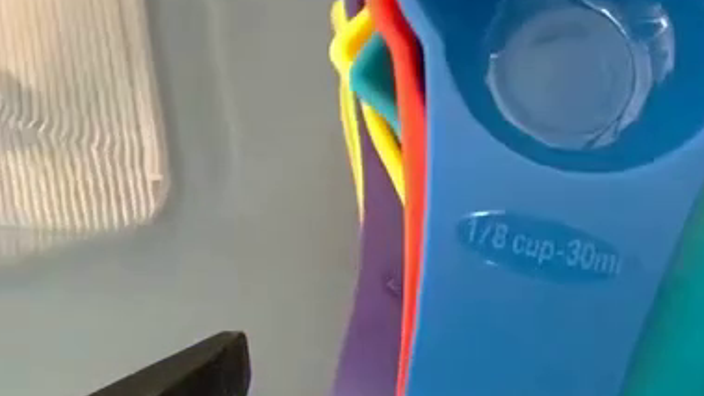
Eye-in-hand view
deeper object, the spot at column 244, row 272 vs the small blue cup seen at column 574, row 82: the spot at column 244, row 272
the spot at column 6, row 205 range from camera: 21 cm
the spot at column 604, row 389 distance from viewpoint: 8 cm
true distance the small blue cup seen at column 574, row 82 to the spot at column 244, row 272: 12 cm
